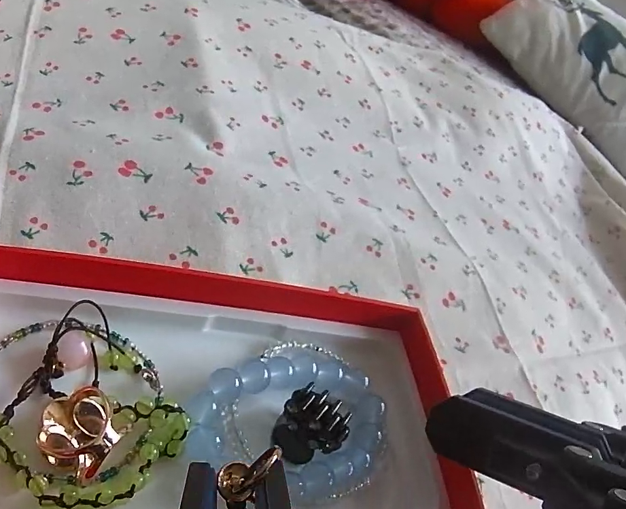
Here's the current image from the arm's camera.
Input: What's the distance between the cherry-print bedspread located at (242, 120) and pixel (138, 390) in inches? Just the number.
Output: 9.2
Input: Compute the depth of the cherry-print bedspread located at (242, 120) in camera coordinates. Report lengths in inches. Just the number.
Output: 13.3
Input: Is pixel (40, 280) less than 9 inches from the camera? Reply YES or NO.
Output: YES
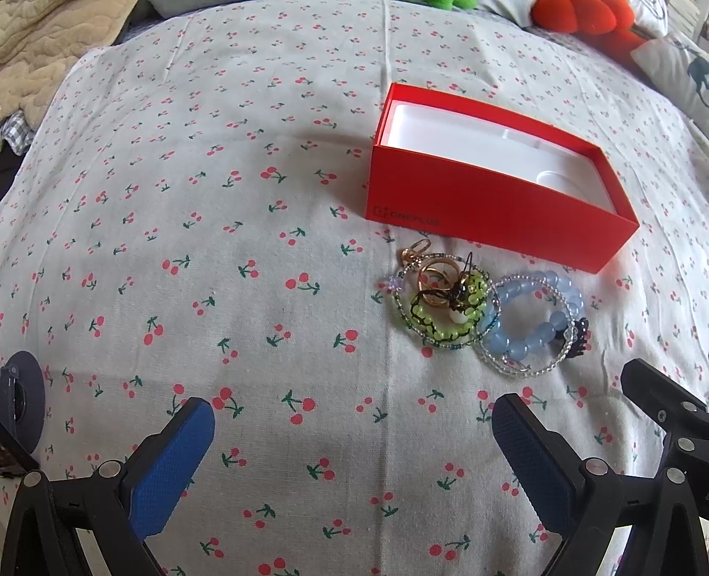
Input: What's the distance between the open red box located at (496, 217) and pixel (415, 51) in inches? Just the number.
Output: 12.0
Input: Compute the depth of the open red box located at (496, 217) in camera coordinates. Report lengths in inches. Just the number.
Output: 7.0
Input: Is pixel (379, 252) less than 17 inches from the camera? Reply YES or NO.
Output: YES
